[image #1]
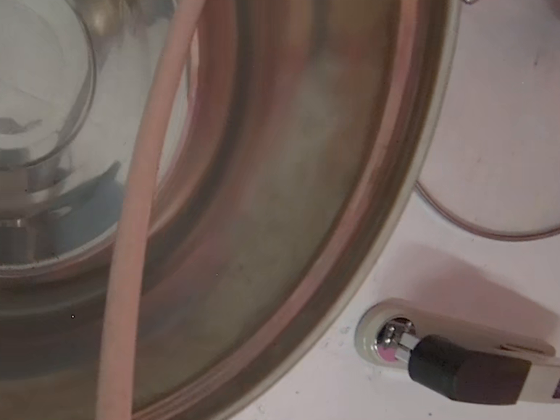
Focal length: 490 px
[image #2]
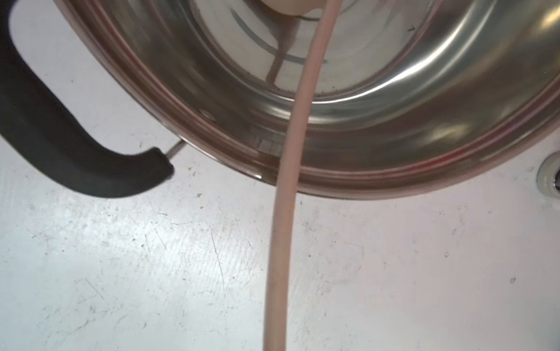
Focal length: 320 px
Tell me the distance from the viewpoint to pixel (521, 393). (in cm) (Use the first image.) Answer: 32.7
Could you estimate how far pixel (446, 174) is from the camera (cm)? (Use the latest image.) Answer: 13.8
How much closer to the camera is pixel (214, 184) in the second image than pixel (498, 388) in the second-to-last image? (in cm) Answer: 5.8
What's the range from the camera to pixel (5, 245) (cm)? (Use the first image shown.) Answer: 21.5
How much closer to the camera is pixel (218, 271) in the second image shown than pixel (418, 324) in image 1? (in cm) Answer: 6.4
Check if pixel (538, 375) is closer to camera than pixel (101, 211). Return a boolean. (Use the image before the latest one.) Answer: False
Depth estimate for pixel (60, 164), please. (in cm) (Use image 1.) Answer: 22.7
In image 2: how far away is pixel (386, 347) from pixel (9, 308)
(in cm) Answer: 33.1
